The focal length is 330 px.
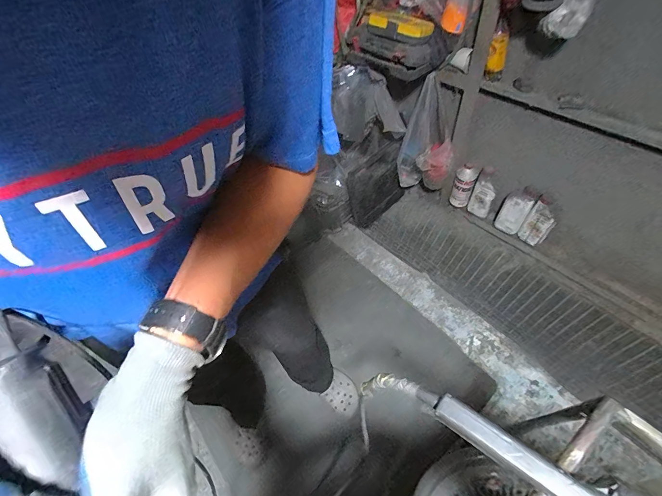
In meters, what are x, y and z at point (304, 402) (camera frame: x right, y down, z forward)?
(-0.087, 0.505, 1.069)

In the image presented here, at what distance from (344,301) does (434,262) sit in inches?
16.08

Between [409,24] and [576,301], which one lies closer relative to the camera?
[409,24]

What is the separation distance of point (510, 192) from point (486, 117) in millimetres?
301

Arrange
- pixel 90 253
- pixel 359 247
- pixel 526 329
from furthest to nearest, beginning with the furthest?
pixel 359 247, pixel 526 329, pixel 90 253

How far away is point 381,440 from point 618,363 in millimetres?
818

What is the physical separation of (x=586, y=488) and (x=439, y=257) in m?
1.080

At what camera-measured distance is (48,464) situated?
0.638ft

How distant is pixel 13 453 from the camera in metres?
0.190

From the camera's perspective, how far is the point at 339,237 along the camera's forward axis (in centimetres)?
143.5

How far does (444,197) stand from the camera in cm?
145.2

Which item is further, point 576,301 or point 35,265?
point 576,301

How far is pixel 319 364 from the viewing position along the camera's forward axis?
108.3 cm

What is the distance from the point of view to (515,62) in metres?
0.921

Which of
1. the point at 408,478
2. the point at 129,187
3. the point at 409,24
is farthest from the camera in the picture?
the point at 409,24

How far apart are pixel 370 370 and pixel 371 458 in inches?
10.50

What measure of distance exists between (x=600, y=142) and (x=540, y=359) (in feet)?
2.324

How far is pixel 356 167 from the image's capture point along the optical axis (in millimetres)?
1381

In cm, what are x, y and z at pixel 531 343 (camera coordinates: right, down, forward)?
(69.8, 33.3, 113.7)

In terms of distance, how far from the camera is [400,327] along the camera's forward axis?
1205mm

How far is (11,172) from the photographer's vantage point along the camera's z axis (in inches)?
6.19

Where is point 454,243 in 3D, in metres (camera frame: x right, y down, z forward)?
(0.519, -0.017, 1.373)

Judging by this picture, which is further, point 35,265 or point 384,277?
point 384,277
